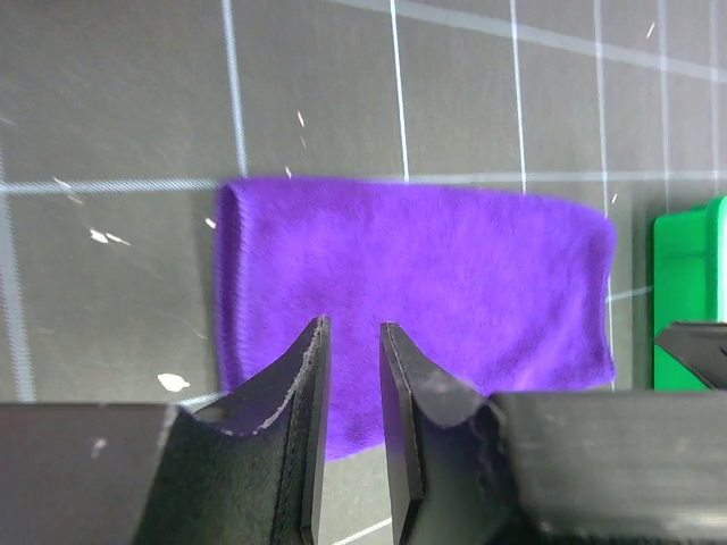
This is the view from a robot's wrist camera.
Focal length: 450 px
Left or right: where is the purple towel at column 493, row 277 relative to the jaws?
right
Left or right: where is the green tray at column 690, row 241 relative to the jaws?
right
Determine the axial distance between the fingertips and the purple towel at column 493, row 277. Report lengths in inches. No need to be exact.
4
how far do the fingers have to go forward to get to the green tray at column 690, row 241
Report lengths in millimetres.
189
